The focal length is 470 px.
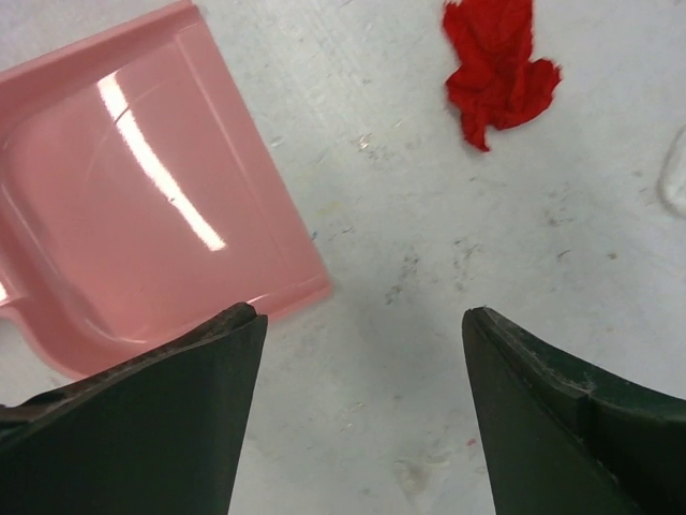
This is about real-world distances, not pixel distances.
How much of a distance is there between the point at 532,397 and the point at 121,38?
0.727ft

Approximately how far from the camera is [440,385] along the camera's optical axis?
0.838 ft

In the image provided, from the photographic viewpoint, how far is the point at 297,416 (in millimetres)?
254

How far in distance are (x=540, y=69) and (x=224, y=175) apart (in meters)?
0.155

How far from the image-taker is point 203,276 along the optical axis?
0.774 ft

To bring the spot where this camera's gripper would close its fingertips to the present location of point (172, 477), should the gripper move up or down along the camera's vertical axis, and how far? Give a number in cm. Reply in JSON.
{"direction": "down", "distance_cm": 2.1}

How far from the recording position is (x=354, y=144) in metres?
0.227

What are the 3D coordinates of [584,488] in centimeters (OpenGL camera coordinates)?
(3.5, -3.4, -6.5)

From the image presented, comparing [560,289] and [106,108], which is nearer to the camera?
[106,108]

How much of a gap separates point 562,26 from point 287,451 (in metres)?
0.262

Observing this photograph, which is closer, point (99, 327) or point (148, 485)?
point (148, 485)

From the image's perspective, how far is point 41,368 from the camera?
24.1 cm

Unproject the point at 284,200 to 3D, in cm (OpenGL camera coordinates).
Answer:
(-2.8, 2.8, -23.0)

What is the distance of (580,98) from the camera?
0.228 metres

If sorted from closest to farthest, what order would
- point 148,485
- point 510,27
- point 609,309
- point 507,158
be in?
point 148,485 → point 510,27 → point 507,158 → point 609,309

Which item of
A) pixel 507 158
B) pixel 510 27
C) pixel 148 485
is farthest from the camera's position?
pixel 507 158

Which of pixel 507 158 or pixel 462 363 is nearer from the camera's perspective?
pixel 507 158

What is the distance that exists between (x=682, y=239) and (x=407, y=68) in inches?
7.05

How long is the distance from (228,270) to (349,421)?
0.345 ft

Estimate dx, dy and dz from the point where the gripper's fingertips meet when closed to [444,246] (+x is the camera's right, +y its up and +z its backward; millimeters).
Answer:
(47, 24, -90)

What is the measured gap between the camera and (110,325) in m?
0.238

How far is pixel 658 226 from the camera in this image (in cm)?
24.4

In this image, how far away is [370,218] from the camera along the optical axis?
0.235 metres

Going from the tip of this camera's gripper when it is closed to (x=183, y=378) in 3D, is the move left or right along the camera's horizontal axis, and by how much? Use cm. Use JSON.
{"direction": "left", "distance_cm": 3.6}

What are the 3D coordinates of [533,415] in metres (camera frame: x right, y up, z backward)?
(0.036, -0.030, -0.085)

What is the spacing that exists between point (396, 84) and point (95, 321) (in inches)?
7.41

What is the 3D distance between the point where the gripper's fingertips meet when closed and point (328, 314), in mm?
96
